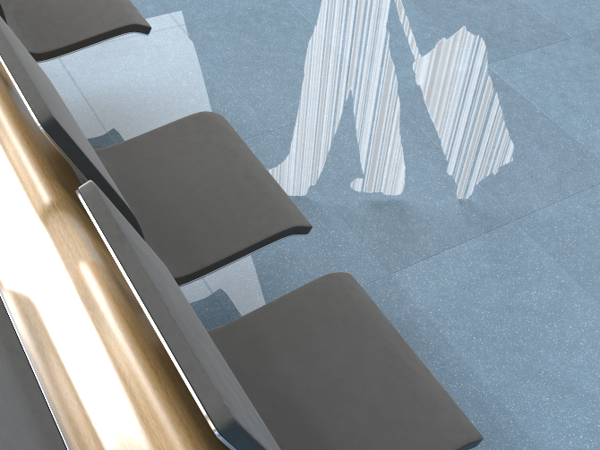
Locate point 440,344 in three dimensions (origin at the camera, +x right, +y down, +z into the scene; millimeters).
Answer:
(386, 330, 2166)

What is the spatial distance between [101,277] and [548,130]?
2.07 meters

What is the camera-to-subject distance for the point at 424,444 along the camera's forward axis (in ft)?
4.91

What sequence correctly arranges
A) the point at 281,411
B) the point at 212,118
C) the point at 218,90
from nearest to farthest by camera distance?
1. the point at 281,411
2. the point at 212,118
3. the point at 218,90

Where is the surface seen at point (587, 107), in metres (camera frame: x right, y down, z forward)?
(1.10, -0.45, 3.00)

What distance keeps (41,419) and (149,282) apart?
235 millimetres

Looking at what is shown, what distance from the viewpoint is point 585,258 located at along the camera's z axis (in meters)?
2.43

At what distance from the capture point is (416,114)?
2892mm

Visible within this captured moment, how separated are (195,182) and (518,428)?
3.36 feet

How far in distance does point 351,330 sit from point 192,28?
1901 mm

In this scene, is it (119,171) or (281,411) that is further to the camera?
(119,171)

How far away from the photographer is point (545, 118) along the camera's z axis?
2.93 metres

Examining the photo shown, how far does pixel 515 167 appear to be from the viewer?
2.72 metres

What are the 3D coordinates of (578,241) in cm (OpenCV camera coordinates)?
(89, 5, 248)

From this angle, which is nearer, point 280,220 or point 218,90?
point 280,220

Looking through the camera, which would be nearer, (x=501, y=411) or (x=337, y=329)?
(x=337, y=329)

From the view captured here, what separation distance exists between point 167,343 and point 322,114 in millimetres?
1377

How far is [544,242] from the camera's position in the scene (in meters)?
2.47

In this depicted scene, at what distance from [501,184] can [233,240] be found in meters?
1.17

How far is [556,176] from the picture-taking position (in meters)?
2.70

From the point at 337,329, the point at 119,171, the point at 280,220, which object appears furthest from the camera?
the point at 119,171

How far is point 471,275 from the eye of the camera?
7.72ft

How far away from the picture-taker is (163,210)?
192 centimetres
